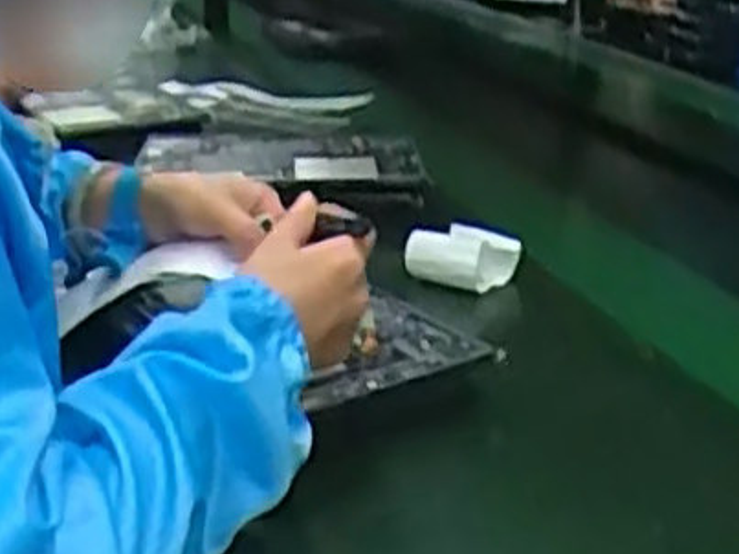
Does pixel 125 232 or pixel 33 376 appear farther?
pixel 125 232

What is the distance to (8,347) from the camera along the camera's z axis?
1.682ft

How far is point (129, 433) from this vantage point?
0.546 metres

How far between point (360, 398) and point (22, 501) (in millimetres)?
258

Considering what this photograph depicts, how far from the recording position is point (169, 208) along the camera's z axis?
0.795 m

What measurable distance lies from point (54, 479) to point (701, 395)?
0.443 m

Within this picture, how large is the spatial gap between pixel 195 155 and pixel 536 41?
120.7 centimetres

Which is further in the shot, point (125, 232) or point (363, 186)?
point (363, 186)

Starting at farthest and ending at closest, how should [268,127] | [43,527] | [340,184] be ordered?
[268,127]
[340,184]
[43,527]

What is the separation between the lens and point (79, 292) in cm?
85.1

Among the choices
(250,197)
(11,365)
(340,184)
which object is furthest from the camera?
(340,184)

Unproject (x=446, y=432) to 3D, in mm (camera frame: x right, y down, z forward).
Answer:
(45, 91, 713)

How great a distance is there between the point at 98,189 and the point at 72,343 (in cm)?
10.2

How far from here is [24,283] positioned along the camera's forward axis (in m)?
0.536

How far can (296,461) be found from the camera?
57.8cm

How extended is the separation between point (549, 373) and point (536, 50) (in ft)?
4.673

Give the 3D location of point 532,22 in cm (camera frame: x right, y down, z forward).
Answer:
(30.4, -47.4, 224.0)

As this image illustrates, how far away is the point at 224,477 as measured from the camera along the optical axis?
56.0 cm

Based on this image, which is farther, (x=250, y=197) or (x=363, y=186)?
(x=363, y=186)

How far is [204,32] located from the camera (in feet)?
6.597

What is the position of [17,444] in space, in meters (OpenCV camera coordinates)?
(-0.129, 0.062, 0.459)

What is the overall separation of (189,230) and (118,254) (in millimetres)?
54

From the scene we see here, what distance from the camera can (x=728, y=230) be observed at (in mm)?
1601
